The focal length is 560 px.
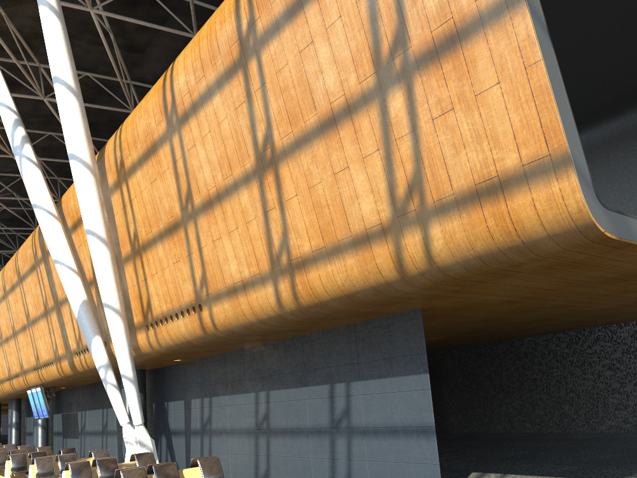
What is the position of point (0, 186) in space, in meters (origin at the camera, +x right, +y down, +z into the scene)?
(-21.33, -3.50, 38.22)

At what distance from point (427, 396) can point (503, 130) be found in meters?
4.58

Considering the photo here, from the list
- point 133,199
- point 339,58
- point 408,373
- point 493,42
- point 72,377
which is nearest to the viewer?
point 493,42

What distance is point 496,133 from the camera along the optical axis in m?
5.86

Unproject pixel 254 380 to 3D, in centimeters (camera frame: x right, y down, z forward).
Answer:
(-148, 324, 1263)

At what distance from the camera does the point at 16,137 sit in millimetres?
15998

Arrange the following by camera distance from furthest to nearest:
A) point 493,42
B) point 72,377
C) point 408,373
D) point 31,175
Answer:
point 72,377, point 31,175, point 408,373, point 493,42

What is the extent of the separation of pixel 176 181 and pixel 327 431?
5594mm

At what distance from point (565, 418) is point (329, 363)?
35.4 ft

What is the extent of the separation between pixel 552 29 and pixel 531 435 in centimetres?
1206

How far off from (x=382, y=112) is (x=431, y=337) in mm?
8519

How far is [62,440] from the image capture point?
80.2 ft

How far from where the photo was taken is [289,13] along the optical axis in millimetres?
7944

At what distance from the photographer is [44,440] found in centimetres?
2514

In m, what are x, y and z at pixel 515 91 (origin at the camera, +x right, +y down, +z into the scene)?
(1.93, -1.43, 5.67)

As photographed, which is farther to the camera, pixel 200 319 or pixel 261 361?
pixel 261 361

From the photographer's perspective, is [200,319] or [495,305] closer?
[495,305]

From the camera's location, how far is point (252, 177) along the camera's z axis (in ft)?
29.8

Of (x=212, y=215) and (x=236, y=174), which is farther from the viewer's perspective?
(x=212, y=215)

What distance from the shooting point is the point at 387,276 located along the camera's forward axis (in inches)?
287

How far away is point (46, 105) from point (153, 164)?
2139 centimetres

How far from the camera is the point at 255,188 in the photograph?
9.06 meters

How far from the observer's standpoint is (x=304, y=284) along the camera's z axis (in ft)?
27.8
